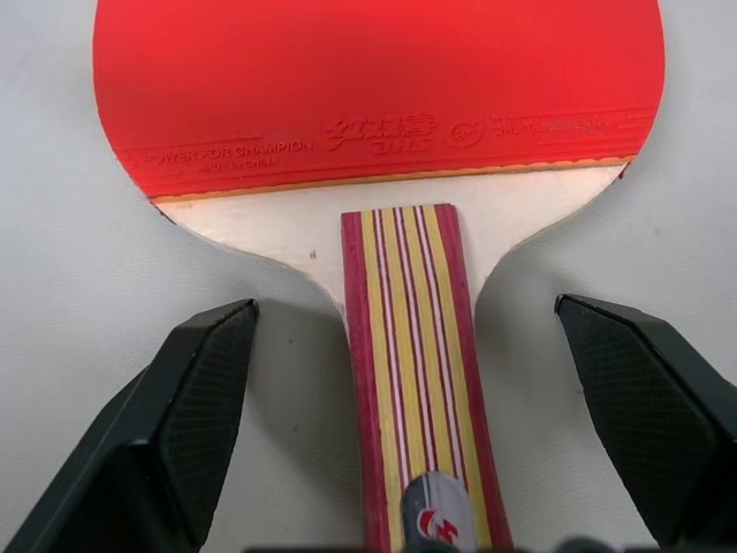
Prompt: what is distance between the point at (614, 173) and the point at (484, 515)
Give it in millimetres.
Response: About 83 millimetres, straight-line.

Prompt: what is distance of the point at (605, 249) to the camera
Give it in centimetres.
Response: Close to 11.6 centimetres.

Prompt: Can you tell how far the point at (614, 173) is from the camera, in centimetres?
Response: 10.7 centimetres or so.

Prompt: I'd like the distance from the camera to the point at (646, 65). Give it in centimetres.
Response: 11.3 centimetres, roughly.

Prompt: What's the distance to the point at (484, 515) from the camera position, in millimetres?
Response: About 70 millimetres from the camera.

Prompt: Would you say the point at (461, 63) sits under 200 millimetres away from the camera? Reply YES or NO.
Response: YES

